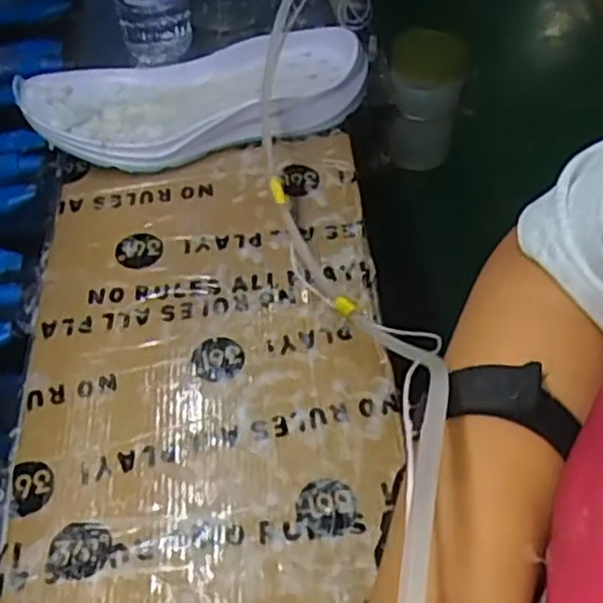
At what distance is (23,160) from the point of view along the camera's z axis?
2.125 ft

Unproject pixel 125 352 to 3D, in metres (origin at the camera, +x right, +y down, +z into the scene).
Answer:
(-0.115, 0.033, 0.480)

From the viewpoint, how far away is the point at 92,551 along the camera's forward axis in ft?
1.332

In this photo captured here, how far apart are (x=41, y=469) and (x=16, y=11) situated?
1.946ft

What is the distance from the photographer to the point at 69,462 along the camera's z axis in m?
0.435

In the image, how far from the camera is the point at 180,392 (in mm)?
461

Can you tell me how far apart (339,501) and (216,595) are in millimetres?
84

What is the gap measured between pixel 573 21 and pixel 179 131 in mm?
2441

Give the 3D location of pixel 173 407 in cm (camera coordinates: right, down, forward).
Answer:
(-7.9, 6.5, 45.4)

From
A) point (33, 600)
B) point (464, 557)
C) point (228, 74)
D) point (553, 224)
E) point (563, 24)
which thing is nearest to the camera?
point (464, 557)

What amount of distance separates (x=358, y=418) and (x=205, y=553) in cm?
11.9

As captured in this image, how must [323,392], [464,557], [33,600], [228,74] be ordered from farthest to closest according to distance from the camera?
[228,74], [323,392], [33,600], [464,557]

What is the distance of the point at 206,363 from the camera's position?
47.3 cm

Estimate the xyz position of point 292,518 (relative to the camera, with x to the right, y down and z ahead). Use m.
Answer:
(-0.005, 0.121, 0.416)

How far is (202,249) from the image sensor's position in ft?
1.744

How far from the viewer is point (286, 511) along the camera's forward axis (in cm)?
41.8

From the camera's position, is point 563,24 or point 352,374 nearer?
point 352,374

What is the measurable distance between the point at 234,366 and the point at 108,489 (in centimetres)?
10.6

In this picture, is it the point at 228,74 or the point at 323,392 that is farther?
the point at 228,74

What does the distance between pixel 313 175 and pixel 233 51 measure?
5.19 inches

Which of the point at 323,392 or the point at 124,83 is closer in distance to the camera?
the point at 323,392

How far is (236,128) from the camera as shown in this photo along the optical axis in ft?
1.871

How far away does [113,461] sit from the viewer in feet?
1.424
